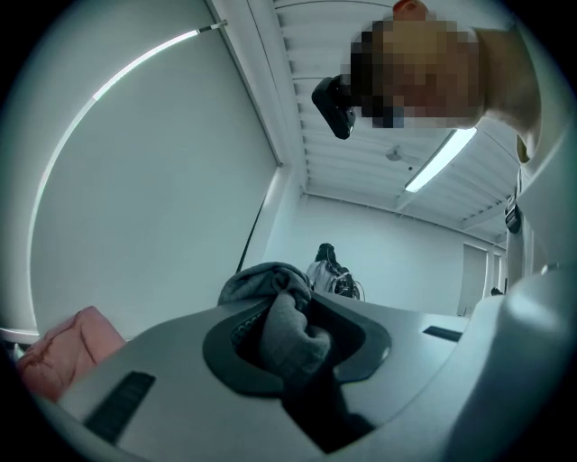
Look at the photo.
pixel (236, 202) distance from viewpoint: 1.25 metres.
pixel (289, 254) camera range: 2.34 metres.
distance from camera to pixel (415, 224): 2.08 metres.
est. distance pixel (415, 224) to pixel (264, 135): 2.94 metres.
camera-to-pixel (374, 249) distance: 2.13 metres.
